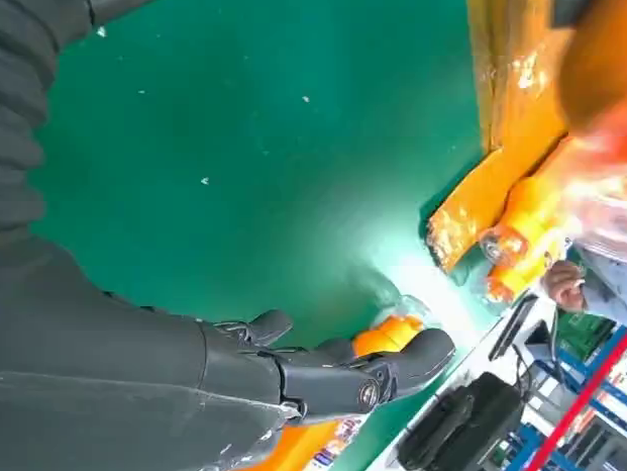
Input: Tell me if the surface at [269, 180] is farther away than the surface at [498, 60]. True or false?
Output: False
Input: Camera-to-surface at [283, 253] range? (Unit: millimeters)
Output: 349
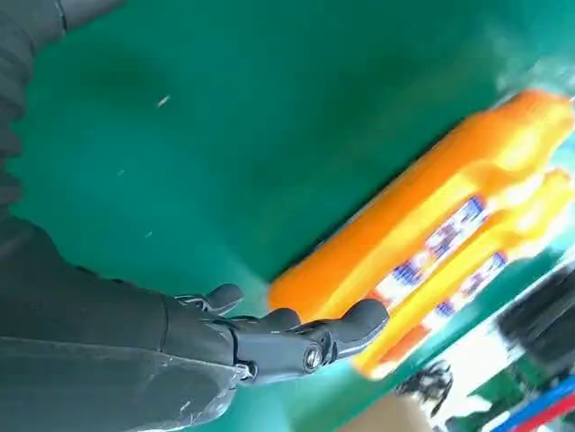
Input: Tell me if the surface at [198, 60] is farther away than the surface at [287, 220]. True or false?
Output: False
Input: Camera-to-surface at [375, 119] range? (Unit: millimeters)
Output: 265
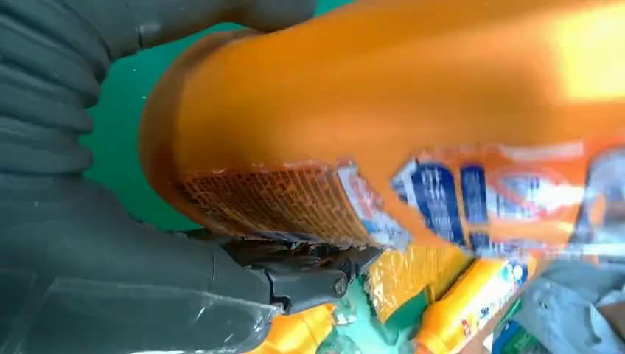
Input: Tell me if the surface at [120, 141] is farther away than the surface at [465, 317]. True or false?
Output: False
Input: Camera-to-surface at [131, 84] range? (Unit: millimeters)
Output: 214
